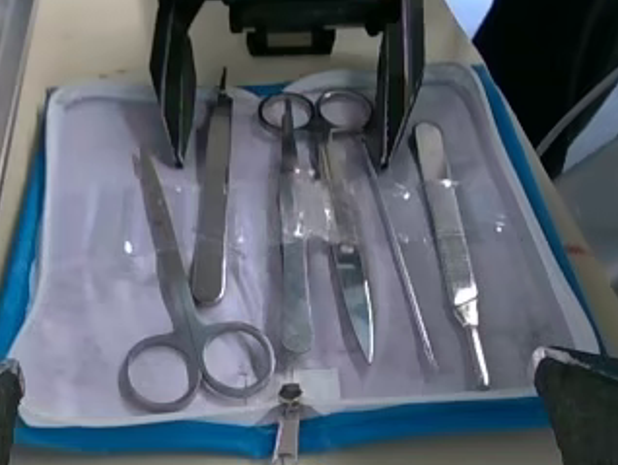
Looking through the camera, the point at (446, 51) is about 33.7 cm away.
When the point at (430, 271) and the point at (240, 6) are compared by distance to the camera, the closer is the point at (430, 271).
A straight line from the point at (240, 6) to the point at (102, 37) would be 7.0 cm long.
